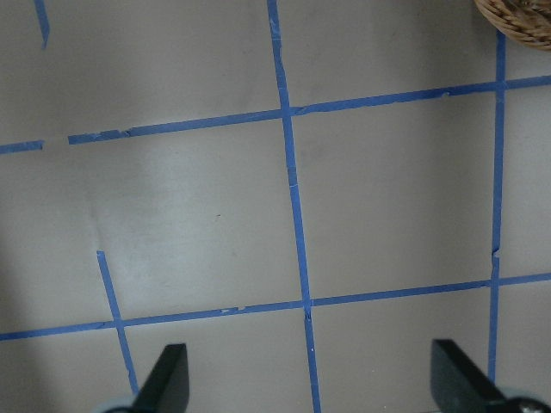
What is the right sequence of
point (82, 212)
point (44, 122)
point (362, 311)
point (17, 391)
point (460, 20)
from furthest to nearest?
point (17, 391) → point (362, 311) → point (82, 212) → point (44, 122) → point (460, 20)

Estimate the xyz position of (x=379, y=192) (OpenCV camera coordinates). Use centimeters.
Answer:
(11.9, -1.7, 46.9)

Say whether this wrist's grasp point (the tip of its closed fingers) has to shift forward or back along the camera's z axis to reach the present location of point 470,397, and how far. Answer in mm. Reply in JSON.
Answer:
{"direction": "back", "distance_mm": 46}

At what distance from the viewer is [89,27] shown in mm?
421

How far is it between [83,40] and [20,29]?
0.07 m

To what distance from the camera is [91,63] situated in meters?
0.43

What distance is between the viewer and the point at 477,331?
1.705ft

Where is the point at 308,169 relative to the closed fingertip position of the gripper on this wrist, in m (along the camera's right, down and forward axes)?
(0.024, -0.101, 0.301)

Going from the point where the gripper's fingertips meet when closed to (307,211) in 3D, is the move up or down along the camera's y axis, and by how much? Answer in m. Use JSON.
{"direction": "up", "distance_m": 0.052}

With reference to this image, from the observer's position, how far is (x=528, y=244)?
486mm

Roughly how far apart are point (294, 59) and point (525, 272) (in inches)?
15.07

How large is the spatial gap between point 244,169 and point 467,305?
12.98 inches

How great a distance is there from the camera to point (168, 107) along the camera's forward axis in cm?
44.3

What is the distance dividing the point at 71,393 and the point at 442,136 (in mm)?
588

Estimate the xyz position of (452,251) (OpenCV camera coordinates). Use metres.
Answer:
(0.214, 0.055, 0.489)

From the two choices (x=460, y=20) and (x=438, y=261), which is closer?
(x=460, y=20)

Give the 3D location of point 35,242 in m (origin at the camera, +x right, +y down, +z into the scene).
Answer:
(-0.296, 0.044, 0.489)

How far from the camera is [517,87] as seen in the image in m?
0.43

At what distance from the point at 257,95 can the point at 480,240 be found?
1.039 ft

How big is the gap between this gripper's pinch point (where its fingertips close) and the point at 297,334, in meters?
0.38

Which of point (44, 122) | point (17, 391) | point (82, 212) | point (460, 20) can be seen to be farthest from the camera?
point (17, 391)

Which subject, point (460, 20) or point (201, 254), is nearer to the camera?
point (460, 20)

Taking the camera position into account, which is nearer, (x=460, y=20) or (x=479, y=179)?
(x=460, y=20)

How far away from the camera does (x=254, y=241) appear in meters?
0.49

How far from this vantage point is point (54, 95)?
1.446ft

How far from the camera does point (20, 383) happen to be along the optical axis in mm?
547

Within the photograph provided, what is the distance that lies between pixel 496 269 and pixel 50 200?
0.55m
